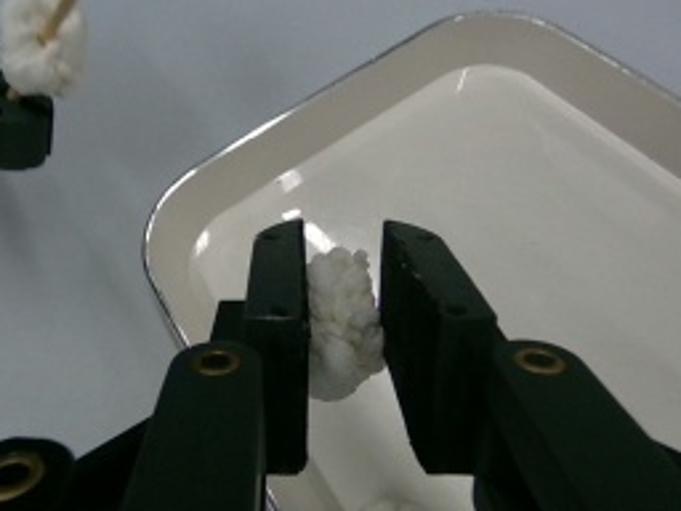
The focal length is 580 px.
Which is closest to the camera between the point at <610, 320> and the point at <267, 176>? the point at <610, 320>
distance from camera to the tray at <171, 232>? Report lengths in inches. 6.9in
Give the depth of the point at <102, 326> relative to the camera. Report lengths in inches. 6.8in
